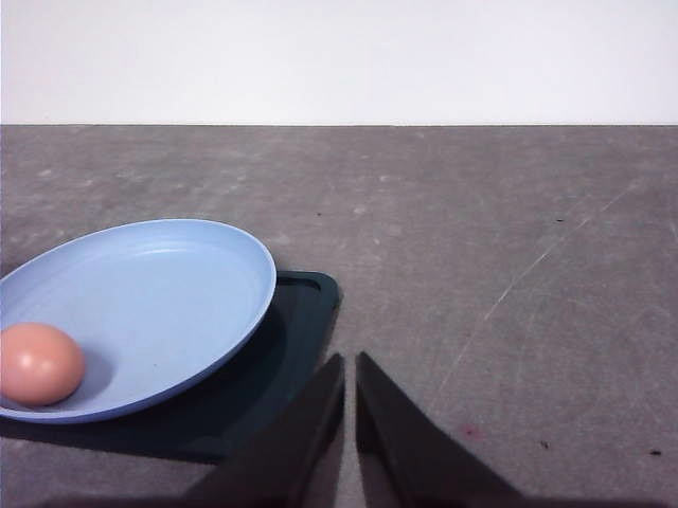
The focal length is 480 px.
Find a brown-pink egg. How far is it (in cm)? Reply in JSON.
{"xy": [40, 363], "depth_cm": 25.6}
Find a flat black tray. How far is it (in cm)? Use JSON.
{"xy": [285, 360], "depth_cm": 29.8}
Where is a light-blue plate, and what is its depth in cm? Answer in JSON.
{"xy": [180, 297], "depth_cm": 35.0}
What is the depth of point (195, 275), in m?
0.368
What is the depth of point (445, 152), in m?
0.600
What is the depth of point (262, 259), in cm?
34.6
